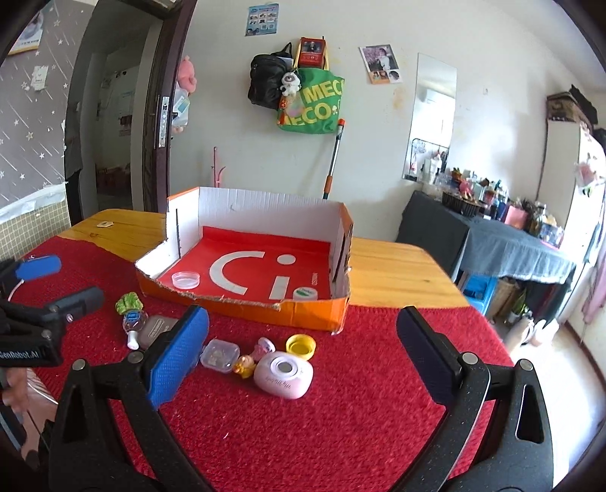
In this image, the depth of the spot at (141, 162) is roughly 55.8 inches.
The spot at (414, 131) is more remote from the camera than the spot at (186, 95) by 9.2 inches.
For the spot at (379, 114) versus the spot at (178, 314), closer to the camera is the spot at (178, 314).
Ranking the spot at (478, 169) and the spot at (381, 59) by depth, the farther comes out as the spot at (478, 169).
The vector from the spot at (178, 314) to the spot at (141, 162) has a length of 67.9 inches.
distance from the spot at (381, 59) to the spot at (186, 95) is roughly 45.7 inches
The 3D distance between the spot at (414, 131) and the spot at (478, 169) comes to 21.6 inches.
